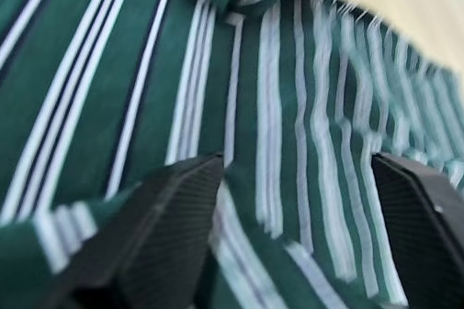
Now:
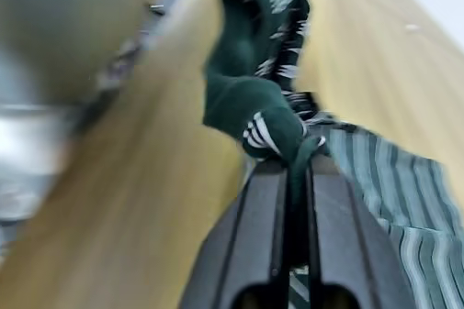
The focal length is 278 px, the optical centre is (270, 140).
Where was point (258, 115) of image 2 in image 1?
moved
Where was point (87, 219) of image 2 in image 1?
out of view
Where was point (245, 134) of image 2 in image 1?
moved
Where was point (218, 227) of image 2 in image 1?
on the gripper
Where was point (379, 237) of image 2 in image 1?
on the gripper
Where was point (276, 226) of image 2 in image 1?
on the gripper
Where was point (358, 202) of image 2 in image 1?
on the gripper
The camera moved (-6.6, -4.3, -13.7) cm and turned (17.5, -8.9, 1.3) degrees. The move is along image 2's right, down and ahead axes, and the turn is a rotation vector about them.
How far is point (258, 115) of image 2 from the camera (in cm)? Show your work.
Same point in image 1: it moved, so can't triangulate
Depth by eye ≈ 9.3 cm
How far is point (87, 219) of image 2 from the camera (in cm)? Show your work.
Same point in image 1: out of view, so can't triangulate
Depth by eye ≈ 17.5 cm
